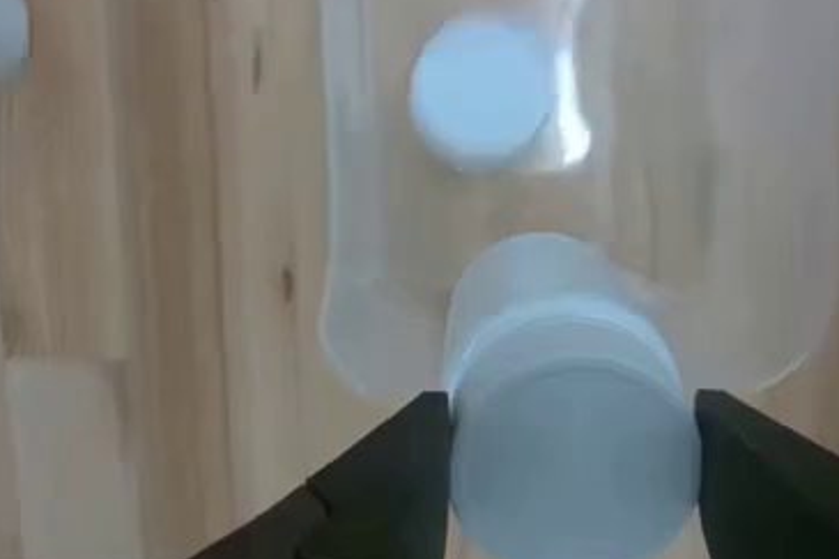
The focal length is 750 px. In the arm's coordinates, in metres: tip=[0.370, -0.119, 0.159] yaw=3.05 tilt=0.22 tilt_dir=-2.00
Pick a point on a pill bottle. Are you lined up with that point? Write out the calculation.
Pill bottle: pixel (566, 422)
Going straight down, the gripper lands at: (573, 418)
Gap right in the image ~ -0.002 m
Gap up in the image ~ 0.003 m
Image right, in the arm's axes = (cos(yaw), sin(yaw)) = (cos(3.05), sin(3.05)) = (-0.996, 0.091)
Image up, in the arm's axes = (-sin(yaw), cos(yaw)) = (-0.091, -0.996)
Move = gap right * image right + gap up * image up = -0.002 * (-0.996, 0.091) + 0.003 * (-0.091, -0.996) = (0.002, -0.003) m
Target = tip + move = (0.370, -0.119) + (0.002, -0.003) = (0.372, -0.122) m
Length of the move = sqrt(0.002**2 + (-0.003)**2) = 0.004 m
Lined up (within 0.02 m)? 0.004 < 0.02, so yes
